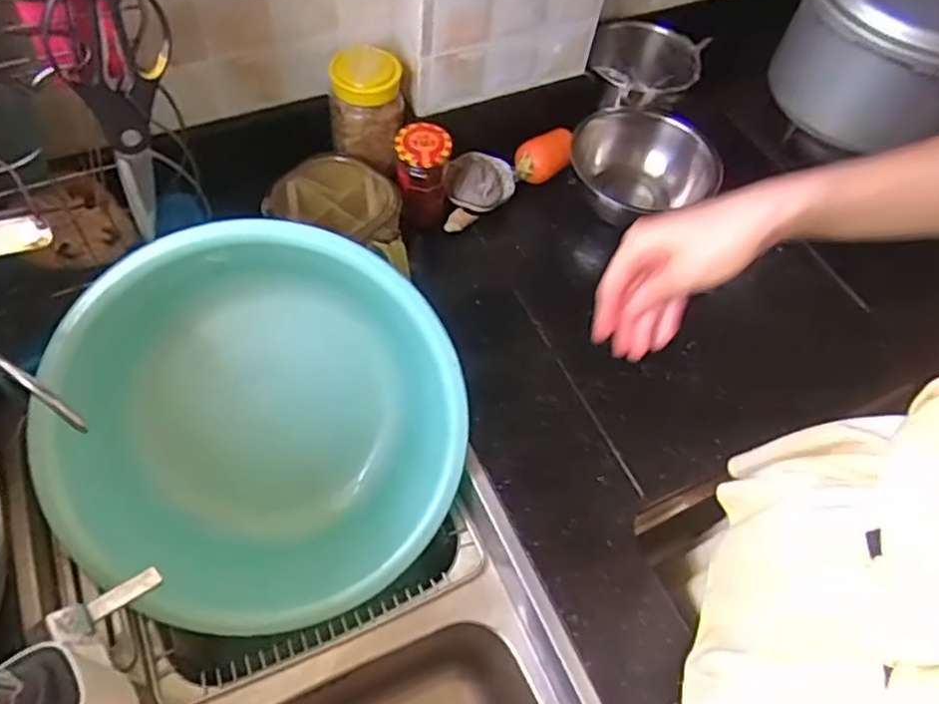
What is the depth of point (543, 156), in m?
0.865
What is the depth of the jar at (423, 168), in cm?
82.3
